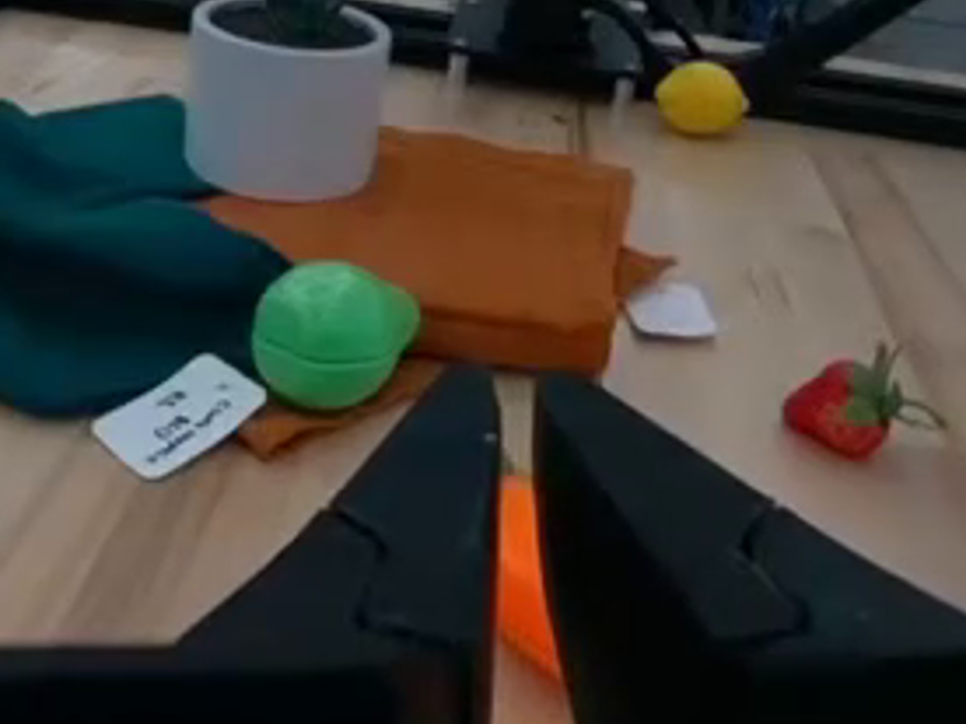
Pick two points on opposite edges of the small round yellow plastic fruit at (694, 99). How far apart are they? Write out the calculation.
Actual size ≈ 5.5 cm
Edges: (656, 99), (747, 99)
Size in pixels = 747 − 656 = 91 px
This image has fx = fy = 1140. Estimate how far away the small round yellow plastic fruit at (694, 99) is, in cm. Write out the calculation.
Distance from the camera = focal length × actual size / size in pixels = 1140 × 5.5 / 91 = 68.9 cm
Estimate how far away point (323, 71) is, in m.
0.514
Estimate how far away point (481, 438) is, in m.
0.088
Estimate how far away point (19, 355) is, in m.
0.384
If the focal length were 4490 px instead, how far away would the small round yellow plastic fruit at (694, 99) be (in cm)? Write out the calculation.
Distance from the camera = focal length × actual size / size in pixels = 4490 × 5.5 / 91 = 271.4 cm
